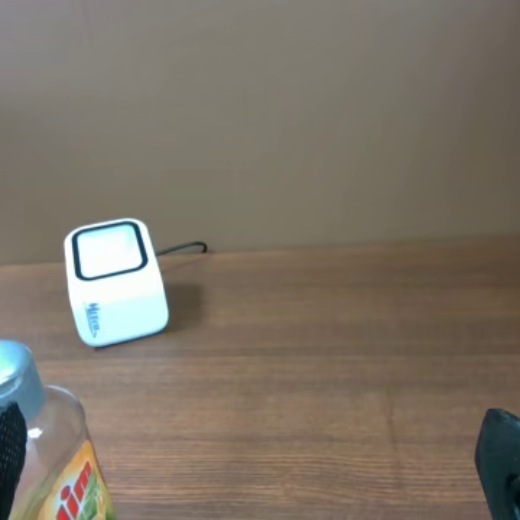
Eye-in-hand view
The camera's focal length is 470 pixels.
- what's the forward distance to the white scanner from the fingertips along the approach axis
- 31.8 centimetres
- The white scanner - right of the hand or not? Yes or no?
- no
